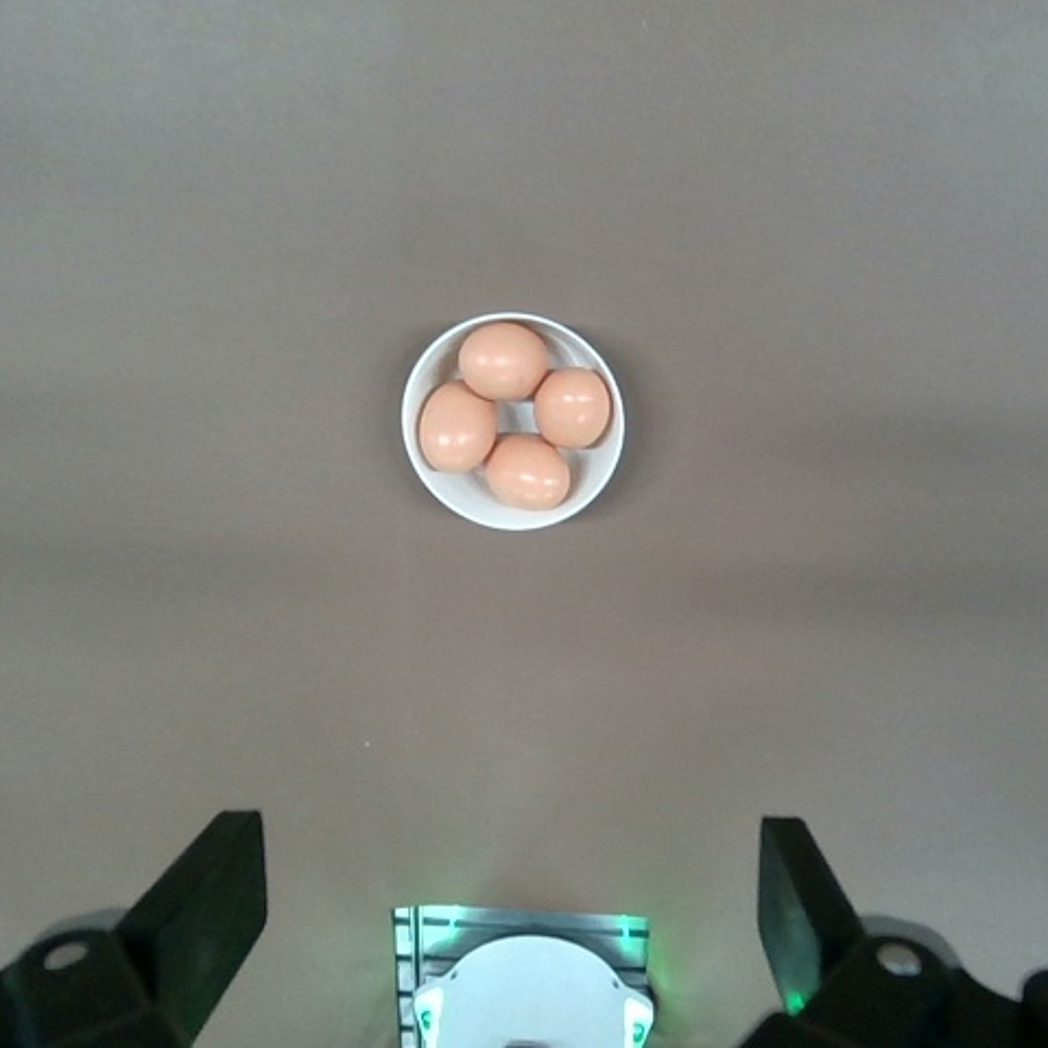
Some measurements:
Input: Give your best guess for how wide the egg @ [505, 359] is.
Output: 4.7 centimetres
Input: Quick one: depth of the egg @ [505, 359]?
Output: 43.8 centimetres
